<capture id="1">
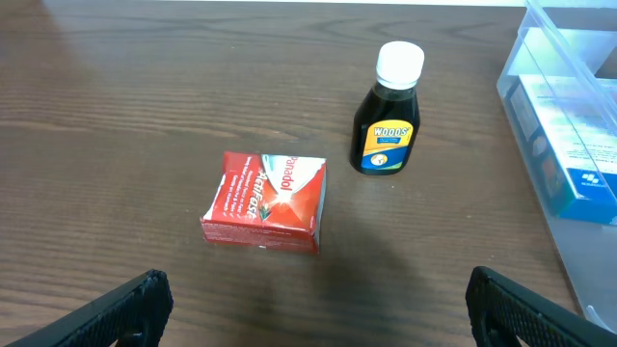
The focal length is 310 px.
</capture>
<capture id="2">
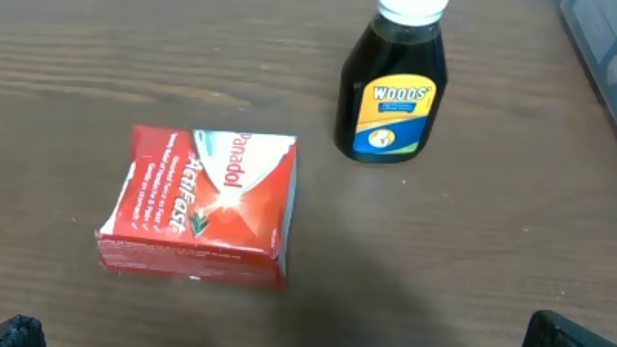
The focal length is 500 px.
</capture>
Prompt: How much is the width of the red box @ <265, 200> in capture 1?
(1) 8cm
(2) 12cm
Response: (1)

